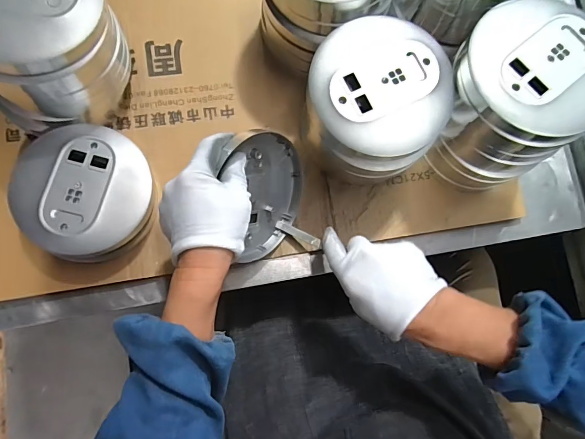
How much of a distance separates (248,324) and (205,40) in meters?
0.361

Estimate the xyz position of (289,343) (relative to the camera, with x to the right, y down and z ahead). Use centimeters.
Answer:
(-0.3, 16.0, 47.8)

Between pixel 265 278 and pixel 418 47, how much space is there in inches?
11.15

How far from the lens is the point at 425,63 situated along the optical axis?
34.5 centimetres

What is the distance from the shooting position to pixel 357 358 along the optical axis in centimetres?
49.6

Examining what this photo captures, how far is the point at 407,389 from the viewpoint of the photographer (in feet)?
1.383

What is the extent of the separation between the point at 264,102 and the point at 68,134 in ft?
0.693

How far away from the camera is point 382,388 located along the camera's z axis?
41.8 cm

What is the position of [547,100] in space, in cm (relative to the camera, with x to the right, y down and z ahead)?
(21.1, -9.8, 31.2)

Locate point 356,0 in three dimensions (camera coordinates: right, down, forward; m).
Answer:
(0.060, -0.201, 0.353)

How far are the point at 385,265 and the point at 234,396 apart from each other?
0.267 m

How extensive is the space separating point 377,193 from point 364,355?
0.720 feet

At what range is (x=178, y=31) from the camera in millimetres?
461

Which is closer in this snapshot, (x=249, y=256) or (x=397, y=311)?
(x=397, y=311)

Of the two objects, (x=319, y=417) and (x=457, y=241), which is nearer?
(x=319, y=417)

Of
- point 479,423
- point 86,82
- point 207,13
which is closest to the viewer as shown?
point 86,82

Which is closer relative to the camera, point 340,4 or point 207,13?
point 340,4

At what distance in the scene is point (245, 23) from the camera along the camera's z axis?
46.2cm

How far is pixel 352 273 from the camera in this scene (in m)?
0.334

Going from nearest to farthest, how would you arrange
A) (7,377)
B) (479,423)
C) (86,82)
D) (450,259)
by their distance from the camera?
(86,82)
(479,423)
(450,259)
(7,377)

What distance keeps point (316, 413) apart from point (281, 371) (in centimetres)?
6.2

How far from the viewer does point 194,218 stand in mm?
306

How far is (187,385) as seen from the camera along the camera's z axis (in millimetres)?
278
